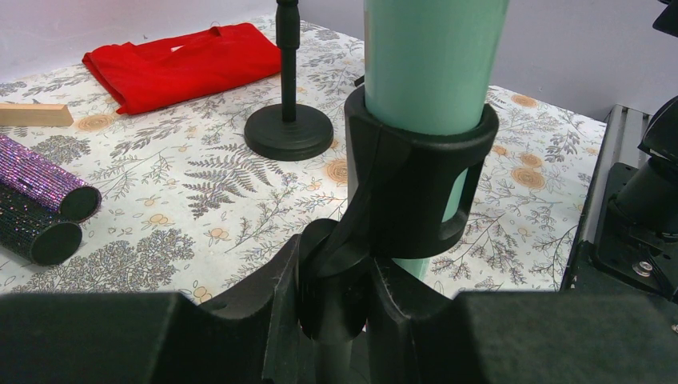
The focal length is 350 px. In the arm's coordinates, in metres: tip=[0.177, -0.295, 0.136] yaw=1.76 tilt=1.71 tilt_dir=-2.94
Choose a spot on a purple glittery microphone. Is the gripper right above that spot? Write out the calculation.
Purple glittery microphone: pixel (29, 174)
Going straight down, the gripper lands at: (335, 238)
Gap right in the image: about -0.264 m
Gap up in the image: about 0.138 m
Image right, in the arm's axes = (cos(yaw), sin(yaw)) = (cos(1.76), sin(1.76)) = (-0.188, 0.982)
Image up, in the arm's axes = (-sin(yaw), cos(yaw)) = (-0.982, -0.188)
Move = gap right * image right + gap up * image up = -0.264 * (-0.188, 0.982) + 0.138 * (-0.982, -0.188) = (-0.086, -0.285) m
Target = tip + move = (0.177, -0.295) + (-0.086, -0.285) = (0.091, -0.580) m
Distance to move = sqrt((-0.086)^2 + (-0.285)^2) = 0.298 m
Lined up (within 0.02 m)? 0.298 >= 0.02, so no
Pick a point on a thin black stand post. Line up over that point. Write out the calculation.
Thin black stand post: pixel (288, 128)
Going straight down, the gripper lands at: (335, 238)
Gap right in the image: about -0.051 m
Gap up in the image: about 0.260 m
Image right, in the arm's axes = (cos(yaw), sin(yaw)) = (cos(1.76), sin(1.76)) = (-0.188, 0.982)
Image up, in the arm's axes = (-sin(yaw), cos(yaw)) = (-0.982, -0.188)
Move = gap right * image right + gap up * image up = -0.051 * (-0.188, 0.982) + 0.260 * (-0.982, -0.188) = (-0.246, -0.099) m
Target = tip + move = (0.177, -0.295) + (-0.246, -0.099) = (-0.069, -0.394) m
Distance to move = sqrt((-0.246)^2 + (-0.099)^2) = 0.265 m
Lined up already (within 0.02 m)? 0.265 >= 0.02, so no
